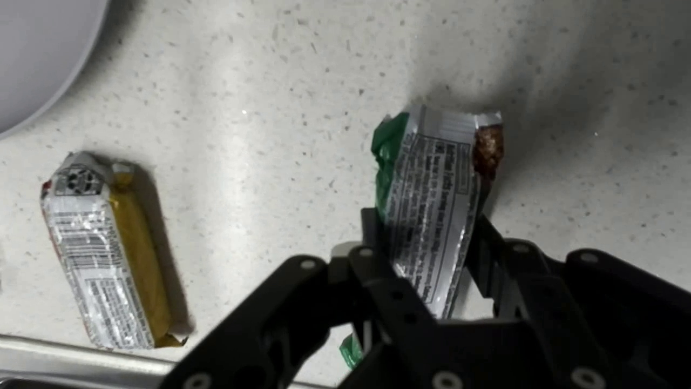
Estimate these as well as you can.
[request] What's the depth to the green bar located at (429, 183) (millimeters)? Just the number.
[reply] 139
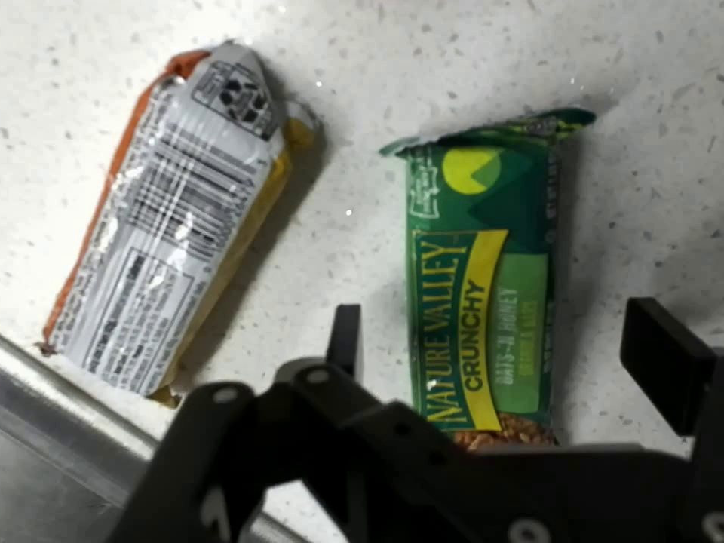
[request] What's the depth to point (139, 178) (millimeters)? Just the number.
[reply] 147
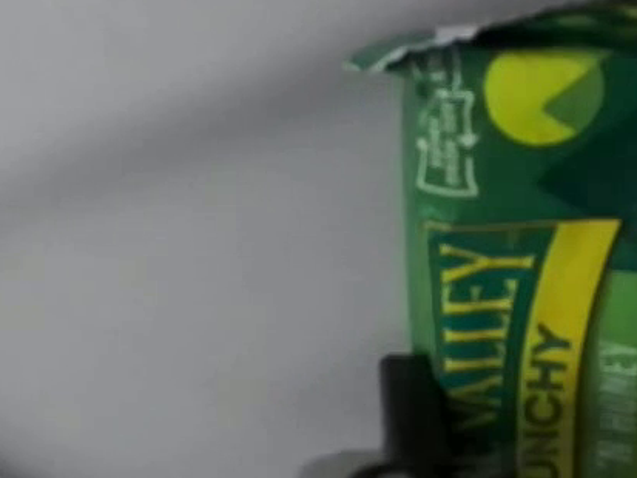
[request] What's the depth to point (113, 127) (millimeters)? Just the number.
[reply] 214
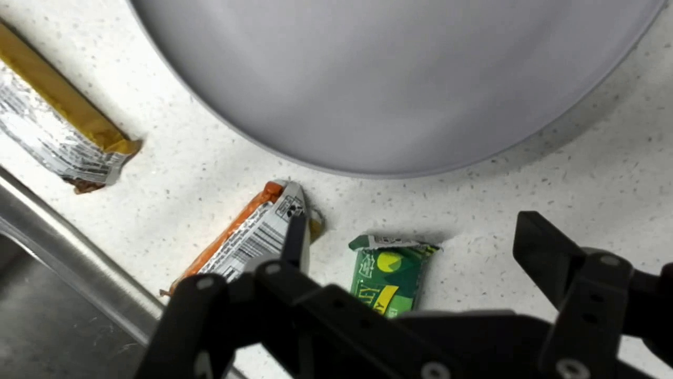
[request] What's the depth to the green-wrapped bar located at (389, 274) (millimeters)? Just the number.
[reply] 234
